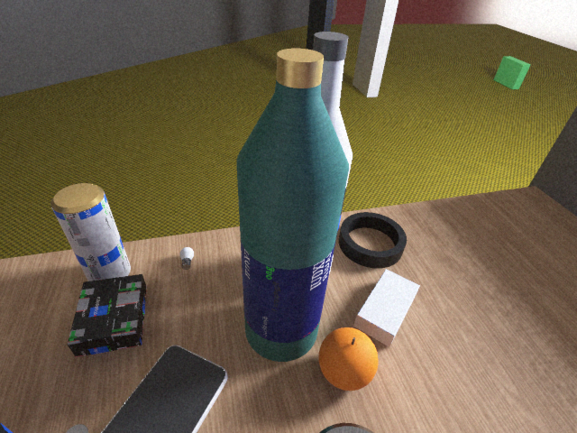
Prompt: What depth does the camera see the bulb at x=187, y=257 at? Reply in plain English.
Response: Close to 48 centimetres.

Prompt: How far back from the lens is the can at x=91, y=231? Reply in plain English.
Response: About 39 centimetres.

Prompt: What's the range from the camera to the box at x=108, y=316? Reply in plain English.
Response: Around 39 centimetres.

